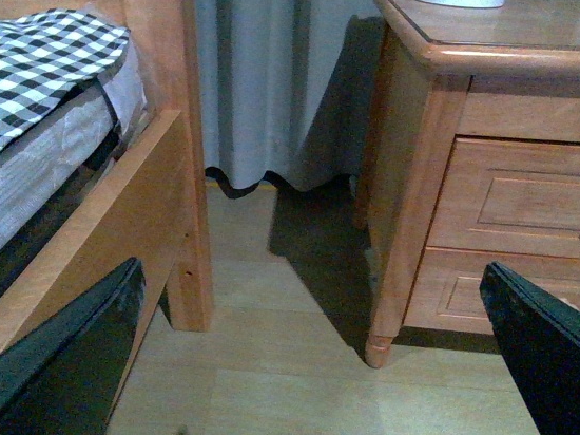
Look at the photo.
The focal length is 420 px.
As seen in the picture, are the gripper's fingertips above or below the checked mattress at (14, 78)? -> In the picture, the gripper's fingertips are below the checked mattress at (14, 78).
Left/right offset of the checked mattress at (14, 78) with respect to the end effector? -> I need to move sideways to line up with the checked mattress at (14, 78), and the move is 19.2 cm to the left.
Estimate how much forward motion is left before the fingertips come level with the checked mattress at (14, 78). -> The fingertips would draw even with the checked mattress at (14, 78) after a forward move of 21.8 cm.
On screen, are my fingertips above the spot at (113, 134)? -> No.
